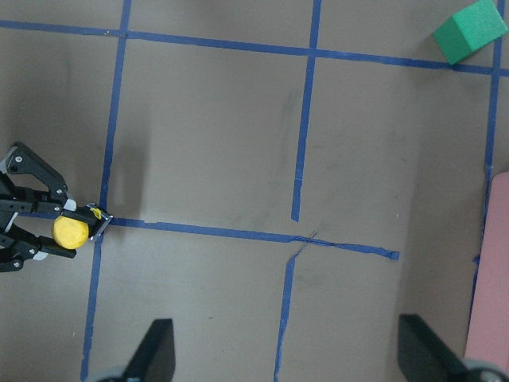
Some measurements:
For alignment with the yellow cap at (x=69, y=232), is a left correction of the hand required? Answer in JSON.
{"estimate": true}
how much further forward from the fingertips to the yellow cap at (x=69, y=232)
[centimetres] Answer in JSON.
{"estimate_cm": 22.3}
